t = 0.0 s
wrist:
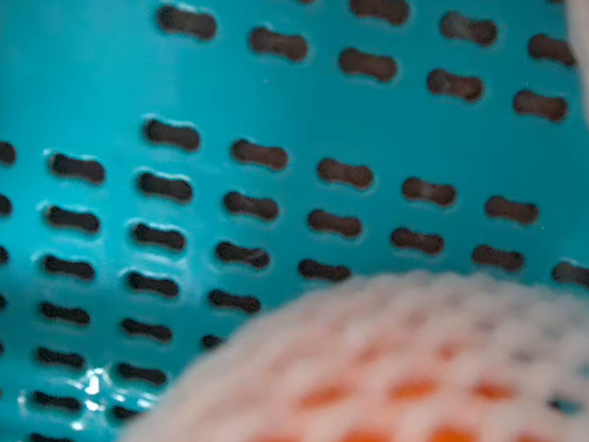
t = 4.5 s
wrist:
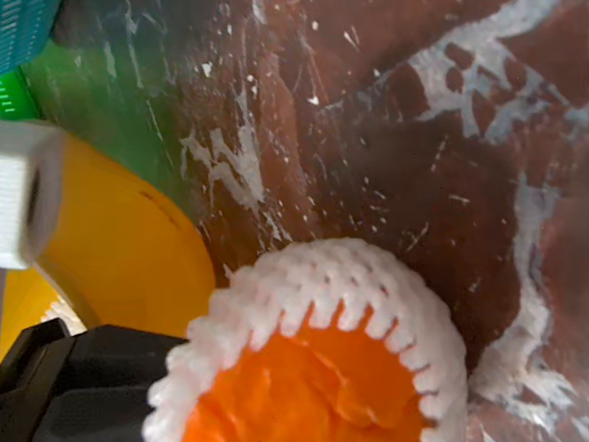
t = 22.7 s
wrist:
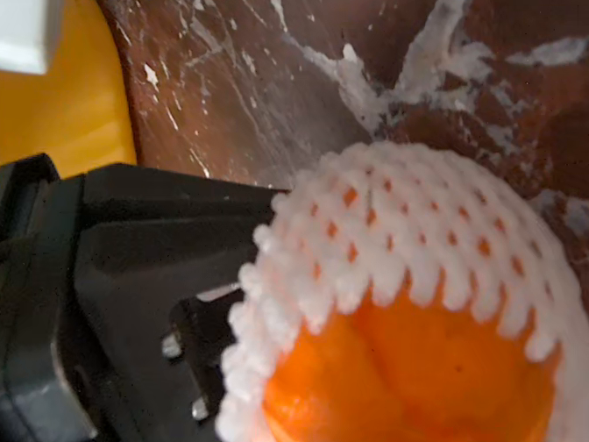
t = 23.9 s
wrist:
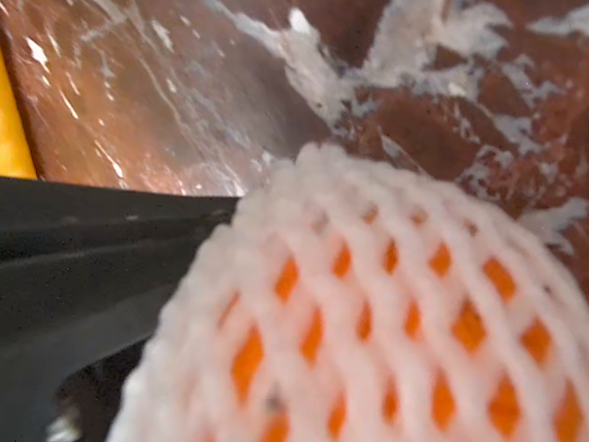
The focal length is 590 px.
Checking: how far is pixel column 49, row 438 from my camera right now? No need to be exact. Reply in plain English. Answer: The z-distance from the camera to pixel column 49, row 438 is 107 millimetres.
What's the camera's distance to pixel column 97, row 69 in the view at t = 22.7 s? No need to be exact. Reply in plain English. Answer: In camera coordinates, pixel column 97, row 69 in the view at t = 22.7 s has a depth of 267 millimetres.
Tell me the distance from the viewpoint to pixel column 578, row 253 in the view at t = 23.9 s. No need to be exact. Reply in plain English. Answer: Measured from the camera, pixel column 578, row 253 in the view at t = 23.9 s is 101 millimetres away.
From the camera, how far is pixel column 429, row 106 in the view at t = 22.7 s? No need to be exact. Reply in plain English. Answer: The range from the camera to pixel column 429, row 106 in the view at t = 22.7 s is 142 millimetres.
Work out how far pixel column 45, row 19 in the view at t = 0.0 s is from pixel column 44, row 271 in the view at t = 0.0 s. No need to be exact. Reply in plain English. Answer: The estimated distance from pixel column 44, row 271 in the view at t = 0.0 s to pixel column 45, row 19 in the view at t = 0.0 s is 41 millimetres.
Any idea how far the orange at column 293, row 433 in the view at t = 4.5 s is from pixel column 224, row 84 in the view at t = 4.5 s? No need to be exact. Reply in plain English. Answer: Measured in 3D, the distance from the orange at column 293, row 433 in the view at t = 4.5 s to pixel column 224, row 84 in the view at t = 4.5 s is 122 millimetres.
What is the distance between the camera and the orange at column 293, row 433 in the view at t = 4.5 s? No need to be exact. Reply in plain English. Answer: The distance from the camera to the orange at column 293, row 433 in the view at t = 4.5 s comes out to 126 millimetres.
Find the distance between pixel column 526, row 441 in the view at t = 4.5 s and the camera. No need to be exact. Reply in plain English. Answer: Pixel column 526, row 441 in the view at t = 4.5 s lies at roughly 141 millimetres from the camera.
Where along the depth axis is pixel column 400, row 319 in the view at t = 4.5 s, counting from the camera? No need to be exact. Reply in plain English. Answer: The z-distance from the camera to pixel column 400, row 319 in the view at t = 4.5 s is 128 millimetres.
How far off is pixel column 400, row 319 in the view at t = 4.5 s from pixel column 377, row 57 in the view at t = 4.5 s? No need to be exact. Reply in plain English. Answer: Straight-line distance, pixel column 377, row 57 in the view at t = 4.5 s to pixel column 400, row 319 in the view at t = 4.5 s: 56 millimetres.
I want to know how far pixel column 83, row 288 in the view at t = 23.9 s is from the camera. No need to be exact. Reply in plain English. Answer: Relative to the camera, pixel column 83, row 288 in the view at t = 23.9 s sits at a depth of 108 millimetres.
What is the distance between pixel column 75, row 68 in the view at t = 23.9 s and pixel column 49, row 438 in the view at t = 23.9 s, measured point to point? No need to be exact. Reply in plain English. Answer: Pixel column 75, row 68 in the view at t = 23.9 s and pixel column 49, row 438 in the view at t = 23.9 s are 126 millimetres apart.
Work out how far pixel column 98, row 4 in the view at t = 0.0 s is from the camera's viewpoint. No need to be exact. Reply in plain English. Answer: Along the camera's viewing axis, pixel column 98, row 4 in the view at t = 0.0 s is 95 millimetres out.
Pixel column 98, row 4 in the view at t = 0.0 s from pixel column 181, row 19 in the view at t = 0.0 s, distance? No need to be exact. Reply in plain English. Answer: Measured in 3D, the distance from pixel column 98, row 4 in the view at t = 0.0 s to pixel column 181, row 19 in the view at t = 0.0 s is 12 millimetres.
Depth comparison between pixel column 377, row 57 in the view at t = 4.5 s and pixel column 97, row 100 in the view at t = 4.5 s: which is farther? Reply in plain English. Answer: Given pixel column 377, row 57 in the view at t = 4.5 s and pixel column 97, row 100 in the view at t = 4.5 s, the farther one from the lens is pixel column 97, row 100 in the view at t = 4.5 s.
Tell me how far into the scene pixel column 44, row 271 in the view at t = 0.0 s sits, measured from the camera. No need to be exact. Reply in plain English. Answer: The scene depth at pixel column 44, row 271 in the view at t = 0.0 s is 114 millimetres.
